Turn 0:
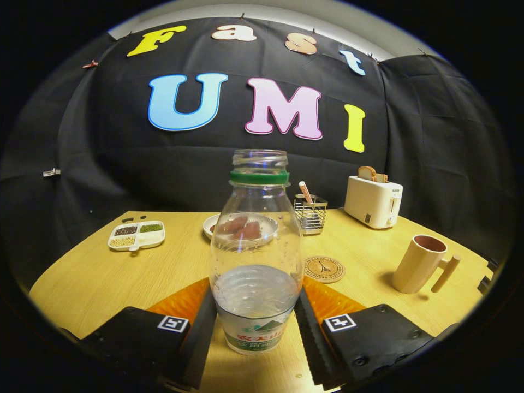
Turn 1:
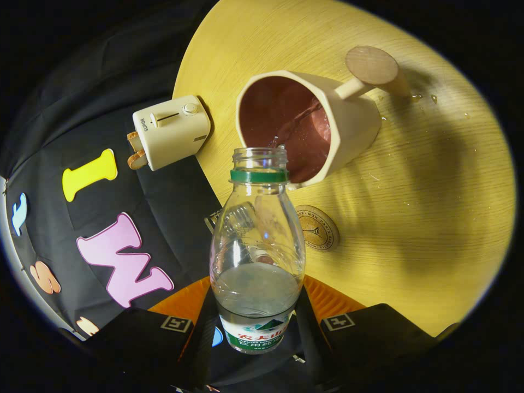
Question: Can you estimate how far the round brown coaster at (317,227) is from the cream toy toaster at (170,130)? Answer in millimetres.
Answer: approximately 341 mm

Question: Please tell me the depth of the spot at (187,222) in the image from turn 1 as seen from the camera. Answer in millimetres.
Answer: approximately 590 mm

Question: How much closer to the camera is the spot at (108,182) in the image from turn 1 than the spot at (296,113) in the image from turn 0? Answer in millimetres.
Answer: 166 mm

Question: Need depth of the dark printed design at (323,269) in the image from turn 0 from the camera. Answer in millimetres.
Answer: approximately 285 mm

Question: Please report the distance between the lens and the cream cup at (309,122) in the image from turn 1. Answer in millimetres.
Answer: approximately 167 mm

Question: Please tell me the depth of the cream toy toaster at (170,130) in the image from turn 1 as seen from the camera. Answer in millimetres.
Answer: approximately 301 mm

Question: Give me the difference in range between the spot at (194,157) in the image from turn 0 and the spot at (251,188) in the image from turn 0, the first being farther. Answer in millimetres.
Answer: approximately 506 mm

